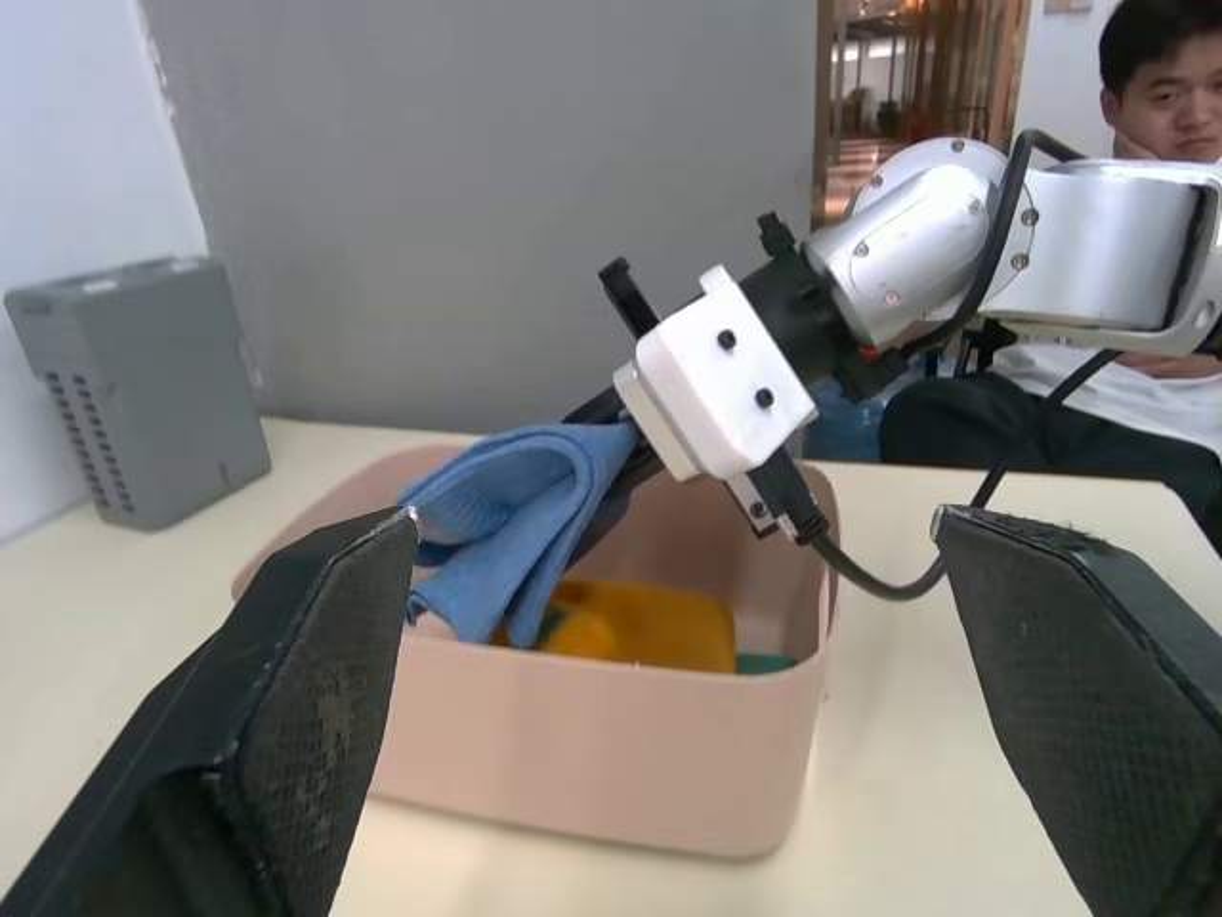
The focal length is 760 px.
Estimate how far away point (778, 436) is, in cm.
22.3
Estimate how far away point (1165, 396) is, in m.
0.995
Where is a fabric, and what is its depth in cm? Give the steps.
Position in the image: (506, 511)
Edge pixels: (430, 476), (573, 548)
Size in the image = sqrt((573 - 430)^2 + (548 - 476)^2) = 160 px
Real size: about 6.0 cm
Depth = focal length * real size / size in the image = 760 * 6.0 / 160 = 28.5 cm
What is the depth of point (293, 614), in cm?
6.8
